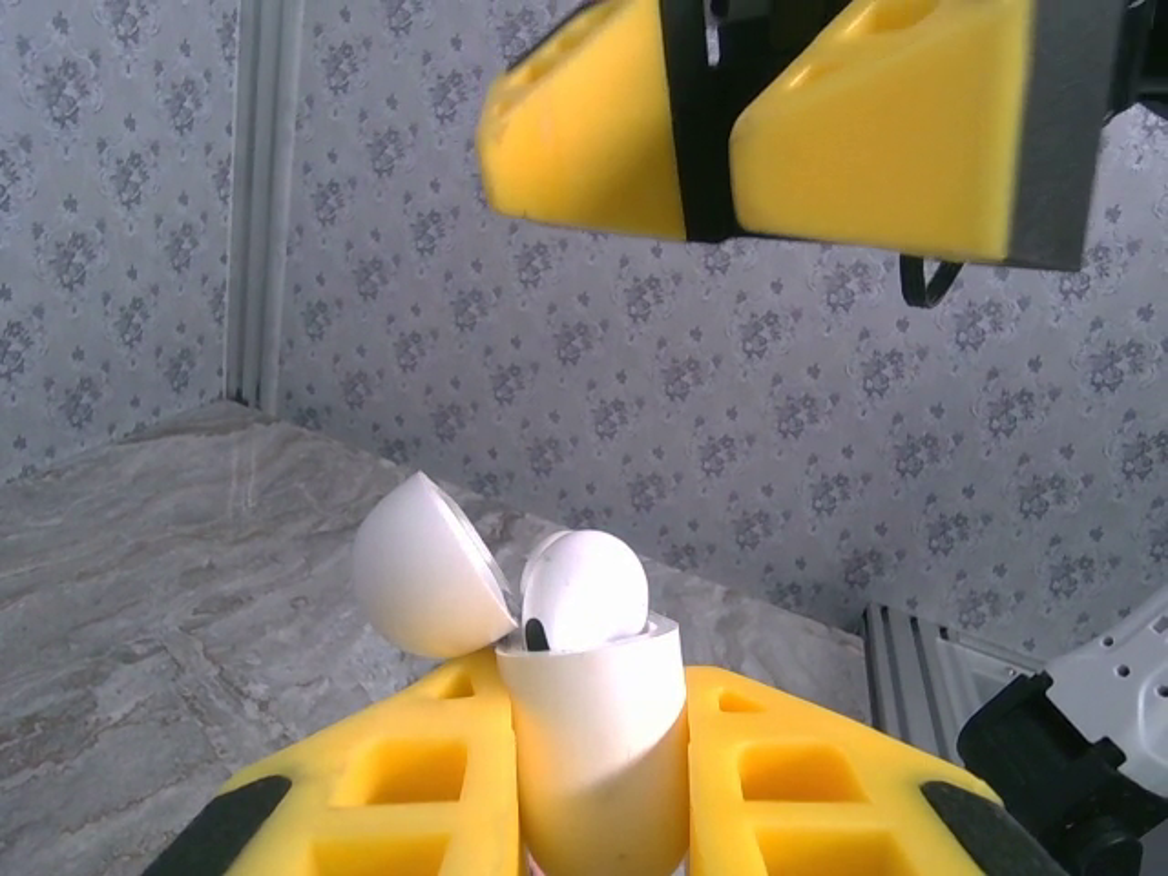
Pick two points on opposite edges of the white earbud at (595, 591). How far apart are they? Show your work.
True size ≈ 1.5 cm
Edges: (522, 591), (646, 591)
Size in the image = 646 − 522 = 124 px
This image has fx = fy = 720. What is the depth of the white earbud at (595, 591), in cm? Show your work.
Distance from the camera = focal length × true size ÷ size in the image = 720 × 1.5 ÷ 124 = 8.7 cm
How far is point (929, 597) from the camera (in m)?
0.711
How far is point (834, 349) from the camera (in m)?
0.660
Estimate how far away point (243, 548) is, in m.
0.567
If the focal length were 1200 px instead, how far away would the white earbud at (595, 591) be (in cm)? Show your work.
Distance from the camera = focal length × true size ÷ size in the image = 1200 × 1.5 ÷ 124 = 14.5 cm
